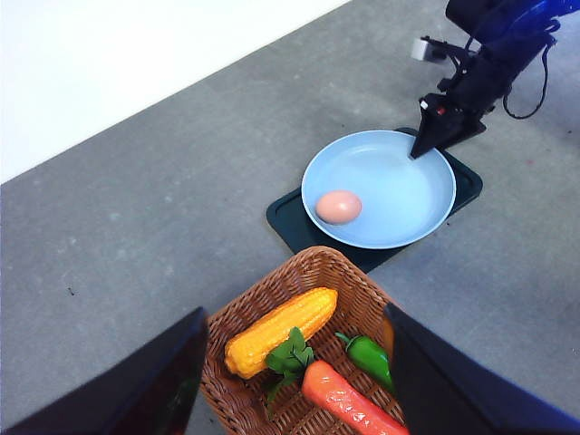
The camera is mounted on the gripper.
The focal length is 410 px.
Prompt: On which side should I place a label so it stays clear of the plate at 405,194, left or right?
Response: left

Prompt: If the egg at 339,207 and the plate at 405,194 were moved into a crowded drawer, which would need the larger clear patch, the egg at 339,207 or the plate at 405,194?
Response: the plate

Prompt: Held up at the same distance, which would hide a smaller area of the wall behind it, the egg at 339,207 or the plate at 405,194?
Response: the egg

